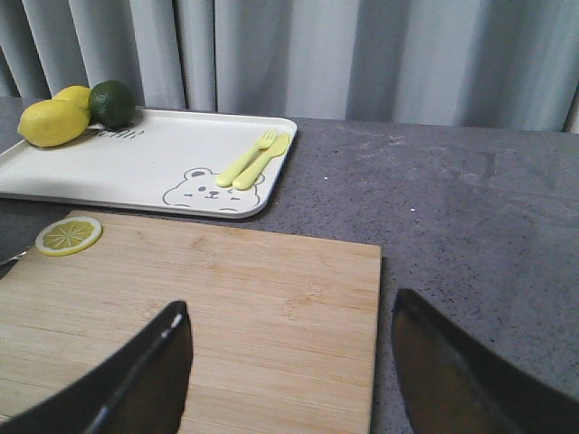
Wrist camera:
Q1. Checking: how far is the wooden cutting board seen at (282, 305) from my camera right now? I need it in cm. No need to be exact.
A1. Approximately 36 centimeters

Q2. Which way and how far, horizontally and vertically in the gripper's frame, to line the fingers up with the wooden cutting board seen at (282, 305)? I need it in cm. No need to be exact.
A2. Left: 1 centimeter, then down: 13 centimeters

